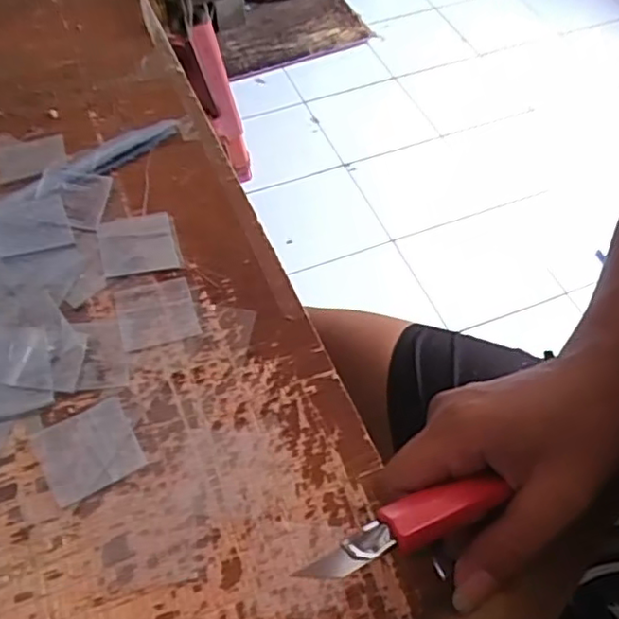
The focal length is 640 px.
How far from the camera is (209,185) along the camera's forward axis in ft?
1.497

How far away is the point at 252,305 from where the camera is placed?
39.5 centimetres

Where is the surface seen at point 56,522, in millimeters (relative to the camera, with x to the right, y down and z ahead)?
(-124, 105, 313)

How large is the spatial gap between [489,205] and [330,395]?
1421 millimetres

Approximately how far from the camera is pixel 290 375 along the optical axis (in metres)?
0.368

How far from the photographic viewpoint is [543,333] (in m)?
1.549

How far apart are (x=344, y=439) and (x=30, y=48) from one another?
0.447m

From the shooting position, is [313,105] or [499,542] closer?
[499,542]

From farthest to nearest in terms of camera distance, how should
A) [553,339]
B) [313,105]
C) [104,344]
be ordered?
[313,105] > [553,339] > [104,344]

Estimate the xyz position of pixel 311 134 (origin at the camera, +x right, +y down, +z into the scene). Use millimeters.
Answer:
(7, -512, 1873)

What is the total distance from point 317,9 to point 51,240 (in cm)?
208.9

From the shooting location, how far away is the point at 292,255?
1.577 metres

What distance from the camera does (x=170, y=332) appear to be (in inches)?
15.02

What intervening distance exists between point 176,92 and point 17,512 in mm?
344

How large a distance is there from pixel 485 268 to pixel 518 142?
0.365 meters

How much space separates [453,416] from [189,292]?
185 millimetres

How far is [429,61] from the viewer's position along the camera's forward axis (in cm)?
203.2

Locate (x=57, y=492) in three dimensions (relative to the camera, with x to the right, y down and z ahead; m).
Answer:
(-0.126, 0.092, 0.320)

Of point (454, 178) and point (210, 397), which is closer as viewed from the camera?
point (210, 397)

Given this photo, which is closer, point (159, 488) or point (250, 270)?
point (159, 488)

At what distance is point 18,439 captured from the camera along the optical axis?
337 mm

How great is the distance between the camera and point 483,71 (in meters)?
1.991

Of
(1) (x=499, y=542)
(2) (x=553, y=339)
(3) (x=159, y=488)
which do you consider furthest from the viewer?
(2) (x=553, y=339)
